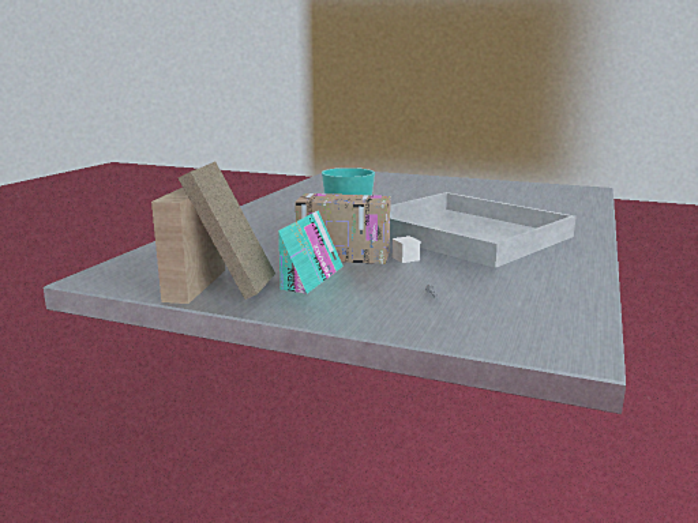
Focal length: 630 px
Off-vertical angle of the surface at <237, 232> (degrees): 27
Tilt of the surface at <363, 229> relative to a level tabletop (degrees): 90
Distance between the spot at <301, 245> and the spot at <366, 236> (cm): 10.3
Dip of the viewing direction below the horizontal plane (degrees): 18
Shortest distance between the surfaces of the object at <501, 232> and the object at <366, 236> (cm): 4.7
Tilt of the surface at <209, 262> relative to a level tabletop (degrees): 90
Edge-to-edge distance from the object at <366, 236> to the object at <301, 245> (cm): 0.8
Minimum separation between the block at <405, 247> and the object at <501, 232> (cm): 3.6
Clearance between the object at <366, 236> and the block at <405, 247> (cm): 0.6
